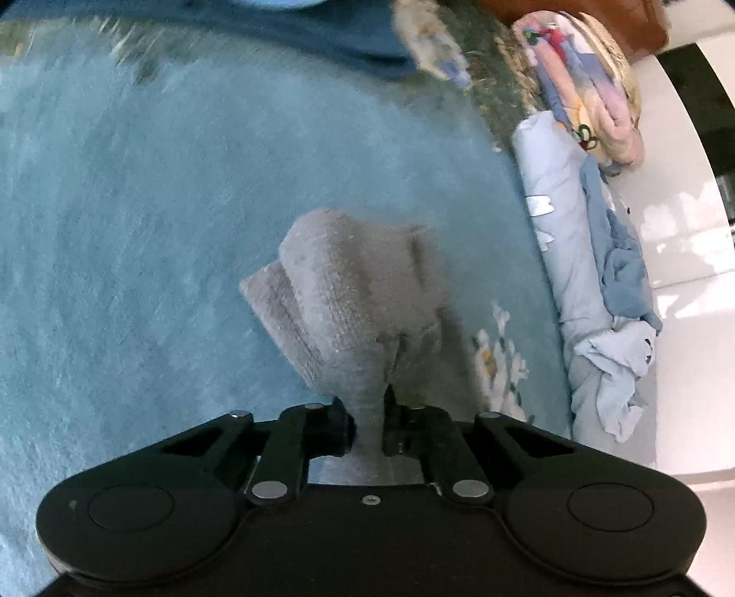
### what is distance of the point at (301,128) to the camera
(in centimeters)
18.7cm or so.

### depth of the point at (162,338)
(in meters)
Close to 0.121m.

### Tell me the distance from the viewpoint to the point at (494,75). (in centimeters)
I'd say 46.3cm.

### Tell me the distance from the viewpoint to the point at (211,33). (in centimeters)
Estimated at 14.9cm.

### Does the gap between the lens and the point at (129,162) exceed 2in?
Yes

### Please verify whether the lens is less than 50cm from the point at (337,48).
Yes

